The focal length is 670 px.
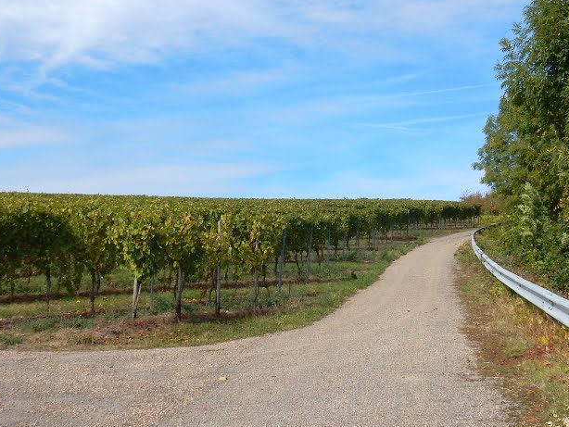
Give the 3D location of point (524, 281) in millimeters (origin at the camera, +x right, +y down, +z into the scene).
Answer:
(3792, 1065, 10616)

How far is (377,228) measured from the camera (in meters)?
48.7

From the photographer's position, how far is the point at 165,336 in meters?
13.2

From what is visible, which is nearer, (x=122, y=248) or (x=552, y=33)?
(x=552, y=33)

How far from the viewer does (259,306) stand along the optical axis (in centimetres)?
1710

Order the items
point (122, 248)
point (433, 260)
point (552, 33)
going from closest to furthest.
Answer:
point (552, 33) < point (122, 248) < point (433, 260)

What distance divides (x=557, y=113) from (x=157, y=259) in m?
9.27

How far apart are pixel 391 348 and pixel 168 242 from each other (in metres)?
6.49

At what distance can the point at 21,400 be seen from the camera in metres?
7.76

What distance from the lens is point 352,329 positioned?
41.8ft

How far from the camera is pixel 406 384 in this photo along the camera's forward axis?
7.78 m

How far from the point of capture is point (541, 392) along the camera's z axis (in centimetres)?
697

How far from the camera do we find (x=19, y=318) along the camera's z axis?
16203 mm

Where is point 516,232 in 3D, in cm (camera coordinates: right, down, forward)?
(572, 48, 1654)

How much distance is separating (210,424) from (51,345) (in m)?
6.87

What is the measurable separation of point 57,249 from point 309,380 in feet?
38.0

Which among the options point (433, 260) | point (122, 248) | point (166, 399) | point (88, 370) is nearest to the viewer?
point (166, 399)

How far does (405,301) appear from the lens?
17.2 meters

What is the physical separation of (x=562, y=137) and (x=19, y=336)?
11.4 meters

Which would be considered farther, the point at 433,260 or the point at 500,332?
the point at 433,260

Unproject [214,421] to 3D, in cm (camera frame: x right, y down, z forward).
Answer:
(-69, 206, 677)

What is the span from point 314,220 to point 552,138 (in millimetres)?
14036

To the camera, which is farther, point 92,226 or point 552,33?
point 92,226
